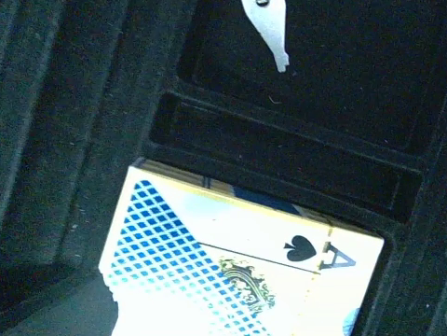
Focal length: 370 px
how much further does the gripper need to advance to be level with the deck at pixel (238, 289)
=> Approx. 2.3 centimeters.
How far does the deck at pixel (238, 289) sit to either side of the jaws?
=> 1.4 centimeters left.
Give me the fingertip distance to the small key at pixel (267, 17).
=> Approx. 10.2 centimeters.
